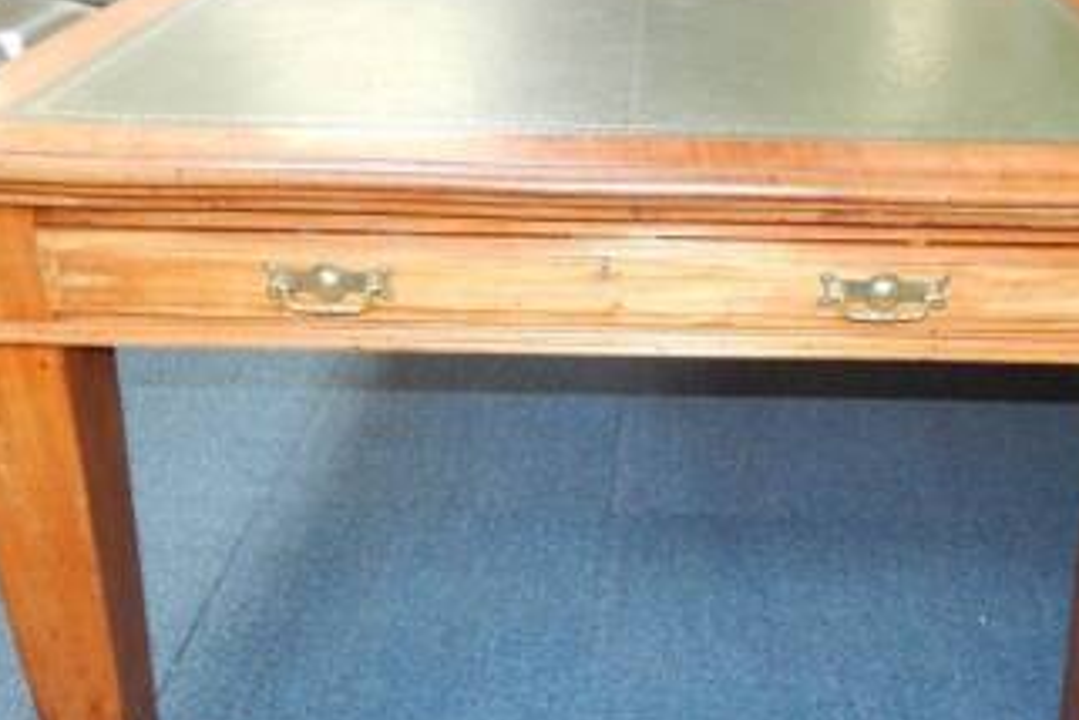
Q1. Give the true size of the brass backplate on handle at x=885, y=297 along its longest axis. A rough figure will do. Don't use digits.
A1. eleven centimetres

